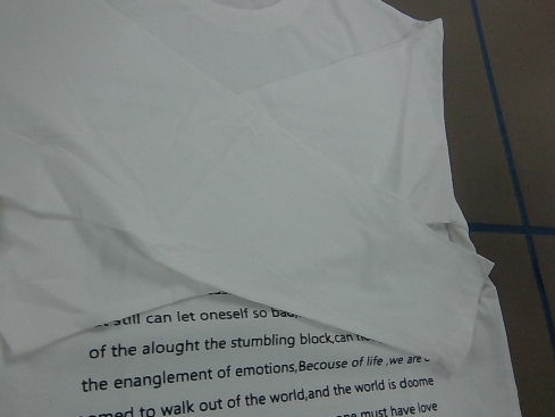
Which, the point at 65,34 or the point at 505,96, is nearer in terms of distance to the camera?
the point at 65,34

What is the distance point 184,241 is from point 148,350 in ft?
0.298

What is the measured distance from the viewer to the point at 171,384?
0.393 meters

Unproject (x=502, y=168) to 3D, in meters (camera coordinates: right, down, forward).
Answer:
(0.269, -0.047, 0.640)

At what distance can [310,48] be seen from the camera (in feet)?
1.854

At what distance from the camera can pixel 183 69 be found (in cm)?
48.8

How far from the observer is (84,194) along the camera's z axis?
0.408 metres

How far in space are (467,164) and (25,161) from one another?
0.464m

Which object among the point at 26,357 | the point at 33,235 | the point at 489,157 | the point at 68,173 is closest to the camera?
the point at 26,357

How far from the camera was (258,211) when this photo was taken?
0.470 m

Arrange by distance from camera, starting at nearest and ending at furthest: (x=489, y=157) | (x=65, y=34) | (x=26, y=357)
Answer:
(x=26, y=357) < (x=65, y=34) < (x=489, y=157)

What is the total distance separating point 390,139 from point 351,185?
0.273 feet

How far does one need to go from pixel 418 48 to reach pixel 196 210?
352mm

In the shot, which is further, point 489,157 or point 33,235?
point 489,157

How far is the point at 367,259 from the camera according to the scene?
502 mm

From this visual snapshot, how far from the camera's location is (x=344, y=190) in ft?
1.697

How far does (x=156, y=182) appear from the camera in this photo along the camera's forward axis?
43.8 cm

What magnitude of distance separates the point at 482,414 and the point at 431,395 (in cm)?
6.2

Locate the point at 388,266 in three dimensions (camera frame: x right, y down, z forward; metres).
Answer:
(0.107, 0.056, 0.511)

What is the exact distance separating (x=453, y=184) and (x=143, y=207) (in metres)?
0.350

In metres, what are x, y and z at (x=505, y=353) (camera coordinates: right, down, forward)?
(0.234, 0.149, 0.544)

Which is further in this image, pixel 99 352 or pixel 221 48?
pixel 221 48

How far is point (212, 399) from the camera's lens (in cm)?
40.2
